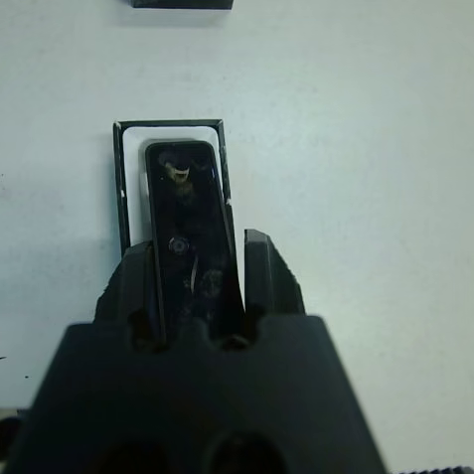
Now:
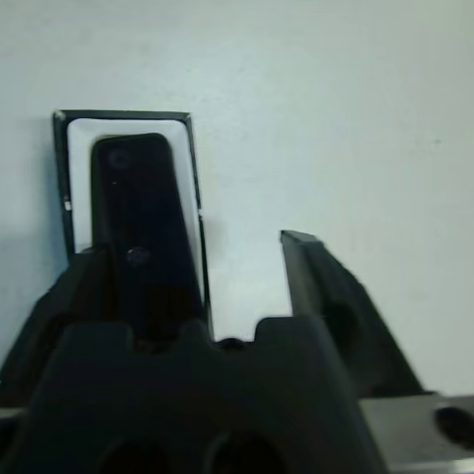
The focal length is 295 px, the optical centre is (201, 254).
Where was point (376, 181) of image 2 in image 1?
[428, 162]
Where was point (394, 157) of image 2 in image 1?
[449, 138]
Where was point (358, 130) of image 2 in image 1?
[402, 112]
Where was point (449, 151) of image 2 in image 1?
out of view
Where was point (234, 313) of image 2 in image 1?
hidden
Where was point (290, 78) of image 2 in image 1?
[324, 68]
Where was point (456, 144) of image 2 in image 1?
out of view
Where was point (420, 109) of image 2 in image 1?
out of view
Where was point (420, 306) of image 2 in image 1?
out of view
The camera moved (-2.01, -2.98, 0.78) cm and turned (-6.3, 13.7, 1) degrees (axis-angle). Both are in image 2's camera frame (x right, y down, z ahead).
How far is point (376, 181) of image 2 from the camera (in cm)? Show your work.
Match in image 1: (428, 162)
Lens distortion: small
Corrected for the turn = (428, 162) rotated by (6.3, -13.7, -1) degrees = (336, 137)
Shift in y = 137 − 181 = -44 px
Pixels from centre = 137 − 254 = -117 px
Depth = (focal length × move down − pixels from centre × move ahead) ÷ shift = (295 × (-2.98) − (-117) × 0.78) ÷ (-44) = (-879.1 − (-91.26)) ÷ (-44) = -787.84 ÷ (-44) = 17.9 cm
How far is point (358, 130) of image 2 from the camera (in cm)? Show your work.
Match in image 1: (402, 112)
Lens distortion: small
Corrected for the turn = (402, 112) rotated by (6.3, -13.7, -1) degrees = (317, 87)
Shift in y = 87 − 130 = -43 px
Pixels from centre = 87 − 254 = -167 px
Depth = (focal length × move down − pixels from centre × move ahead) ÷ shift = (295 × (-2.98) − (-167) × 0.78) ÷ (-43) = (-879.1 − (-130.26)) ÷ (-43) = -748.84 ÷ (-43) = 17.4 cm
